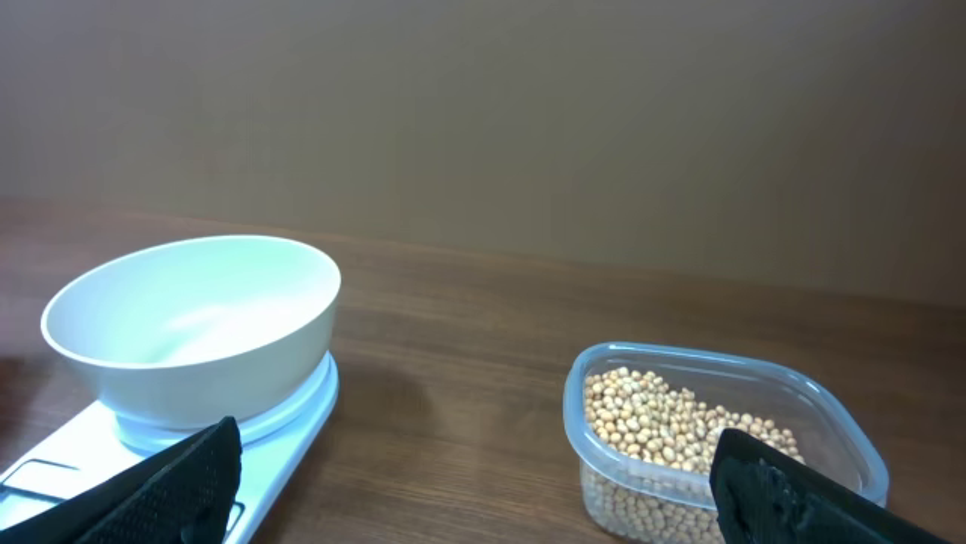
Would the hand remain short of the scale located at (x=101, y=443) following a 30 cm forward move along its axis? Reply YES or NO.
NO.

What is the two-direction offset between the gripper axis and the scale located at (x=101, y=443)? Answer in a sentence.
The in-plane displacement from the gripper axis to the scale located at (x=101, y=443) amounts to 22.9 cm left and 14.5 cm down.

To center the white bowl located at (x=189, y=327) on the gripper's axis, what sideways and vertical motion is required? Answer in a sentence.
It's 22.0 cm left and 12.0 cm down in the gripper's frame.

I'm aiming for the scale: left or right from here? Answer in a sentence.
That's left.

